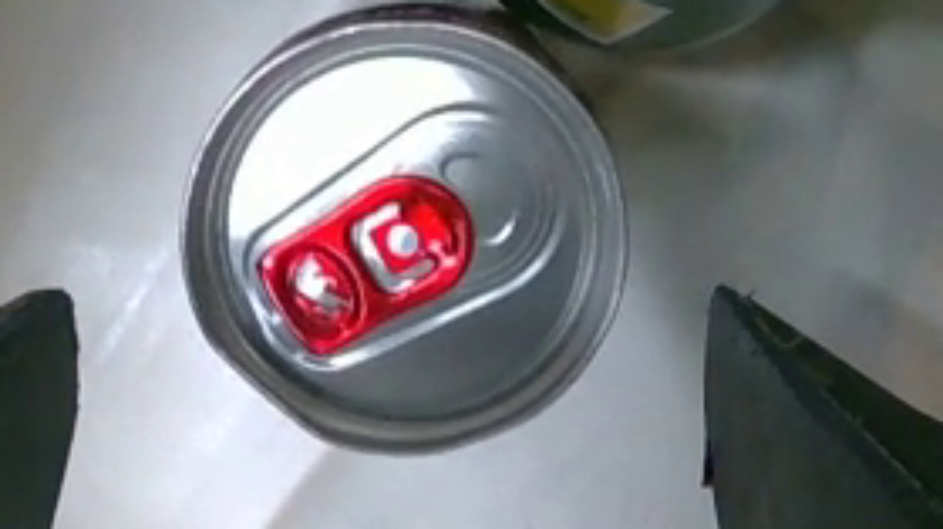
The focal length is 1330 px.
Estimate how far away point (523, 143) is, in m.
0.151
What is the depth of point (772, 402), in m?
0.118
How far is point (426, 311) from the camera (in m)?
0.155
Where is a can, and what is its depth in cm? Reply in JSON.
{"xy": [399, 220], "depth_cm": 15.3}
